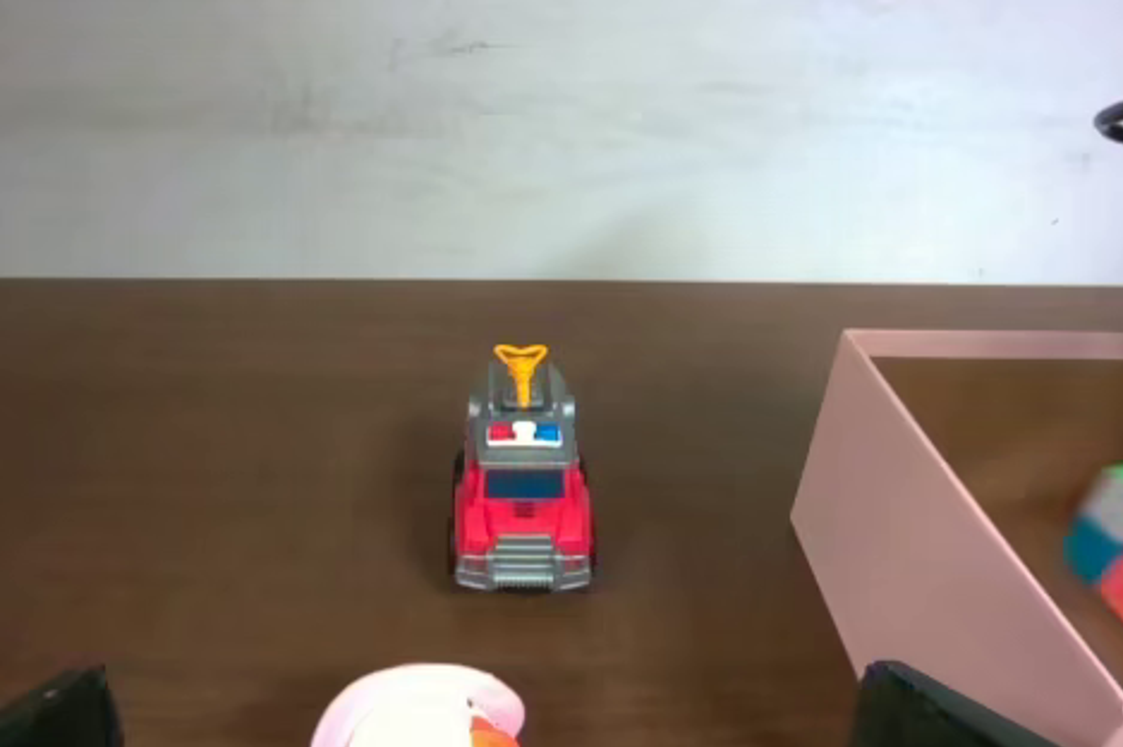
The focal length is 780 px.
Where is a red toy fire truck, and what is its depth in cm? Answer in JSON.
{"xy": [523, 523], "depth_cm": 32.5}
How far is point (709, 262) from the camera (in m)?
0.617
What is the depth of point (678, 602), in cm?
33.8
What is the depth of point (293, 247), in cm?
62.2
